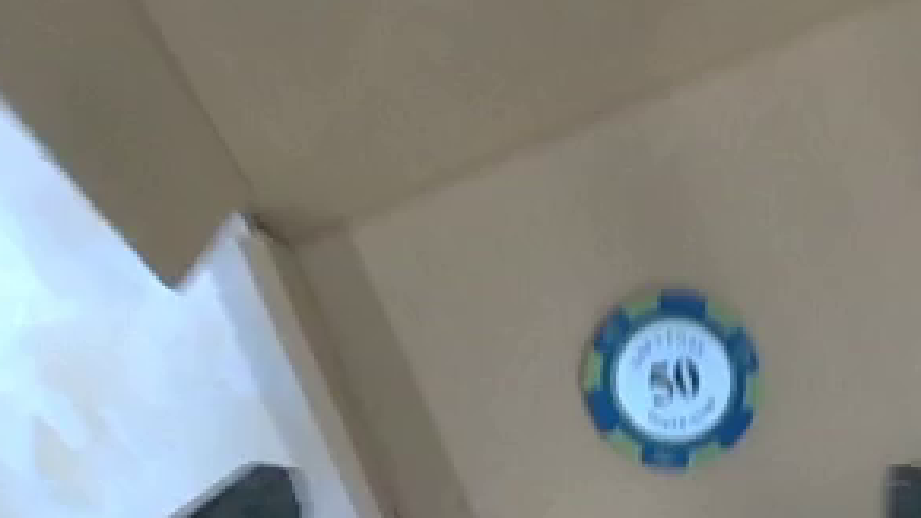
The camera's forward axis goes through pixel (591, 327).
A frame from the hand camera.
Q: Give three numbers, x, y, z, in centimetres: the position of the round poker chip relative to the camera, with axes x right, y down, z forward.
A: (1.7, 1.1, 31.1)
